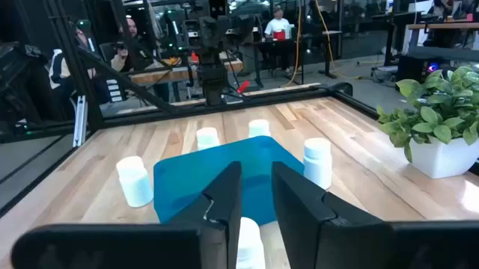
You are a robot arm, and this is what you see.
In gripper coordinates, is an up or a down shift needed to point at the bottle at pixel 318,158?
down
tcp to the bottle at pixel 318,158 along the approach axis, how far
about 8.2 inches
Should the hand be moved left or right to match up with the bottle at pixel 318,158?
right
